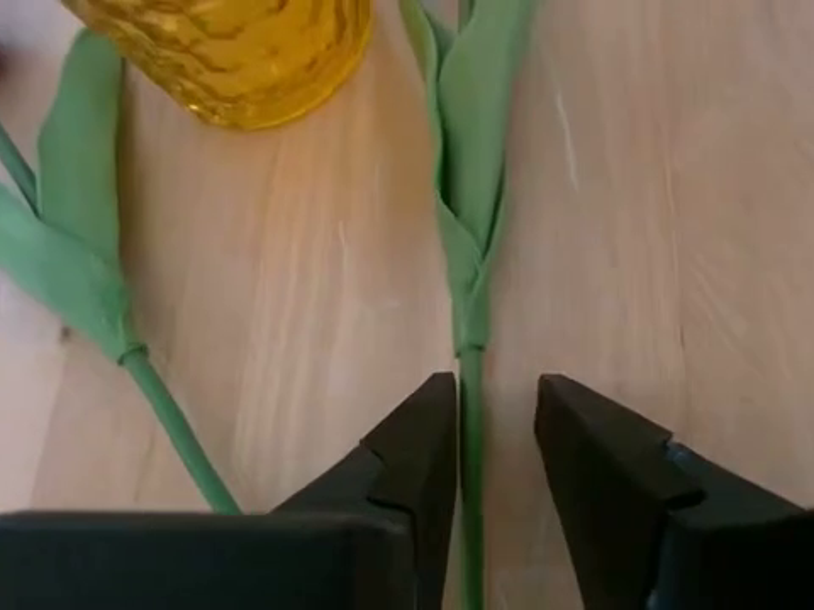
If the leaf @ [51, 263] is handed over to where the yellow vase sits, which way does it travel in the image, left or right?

right

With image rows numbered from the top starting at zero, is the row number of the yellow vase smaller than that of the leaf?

yes

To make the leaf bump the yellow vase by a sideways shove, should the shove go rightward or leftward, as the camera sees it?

rightward

